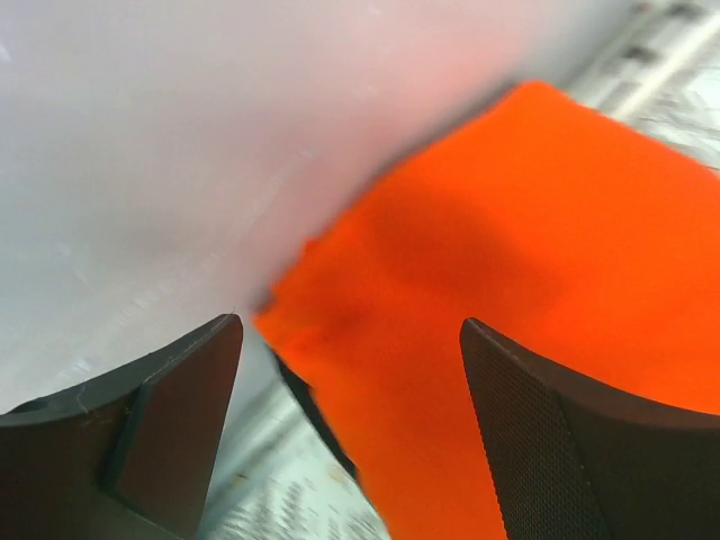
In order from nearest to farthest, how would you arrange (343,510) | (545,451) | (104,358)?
(545,451)
(104,358)
(343,510)

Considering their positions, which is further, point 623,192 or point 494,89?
point 494,89

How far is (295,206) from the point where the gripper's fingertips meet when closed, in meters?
0.06

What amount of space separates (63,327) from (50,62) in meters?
0.09

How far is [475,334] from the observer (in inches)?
5.10

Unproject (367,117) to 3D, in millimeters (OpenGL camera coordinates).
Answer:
(6, 62, -174)

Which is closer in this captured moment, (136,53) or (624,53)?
(136,53)

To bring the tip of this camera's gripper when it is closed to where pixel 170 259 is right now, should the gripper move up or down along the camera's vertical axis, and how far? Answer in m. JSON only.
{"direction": "up", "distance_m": 0.023}

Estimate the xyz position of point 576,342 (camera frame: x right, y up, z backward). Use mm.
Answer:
(90, -27, -175)

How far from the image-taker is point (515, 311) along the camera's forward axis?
0.608ft

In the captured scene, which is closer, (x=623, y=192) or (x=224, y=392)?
(x=224, y=392)

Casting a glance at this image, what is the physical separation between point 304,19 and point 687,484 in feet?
0.42

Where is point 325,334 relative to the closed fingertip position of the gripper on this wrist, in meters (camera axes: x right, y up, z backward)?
(-0.011, -0.012, -0.069)

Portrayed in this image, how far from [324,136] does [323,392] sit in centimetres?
11.8

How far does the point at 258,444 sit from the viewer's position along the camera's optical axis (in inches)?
10.77

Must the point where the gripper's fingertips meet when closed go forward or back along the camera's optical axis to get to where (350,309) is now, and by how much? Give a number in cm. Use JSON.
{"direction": "forward", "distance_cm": 6.4}

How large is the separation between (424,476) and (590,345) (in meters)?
0.09

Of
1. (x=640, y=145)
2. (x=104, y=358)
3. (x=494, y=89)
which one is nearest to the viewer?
(x=104, y=358)

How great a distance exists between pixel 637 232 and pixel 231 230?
0.16 meters

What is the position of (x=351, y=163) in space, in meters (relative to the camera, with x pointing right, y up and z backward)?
(0.000, 0.048, -0.191)

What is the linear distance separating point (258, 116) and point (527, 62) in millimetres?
167

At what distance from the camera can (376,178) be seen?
8.43 inches

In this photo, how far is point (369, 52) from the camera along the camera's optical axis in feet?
0.48

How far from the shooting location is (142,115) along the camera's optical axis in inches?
4.28

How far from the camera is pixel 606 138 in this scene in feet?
0.64

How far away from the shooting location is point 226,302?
20.4cm

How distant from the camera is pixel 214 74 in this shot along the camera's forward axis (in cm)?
11.4
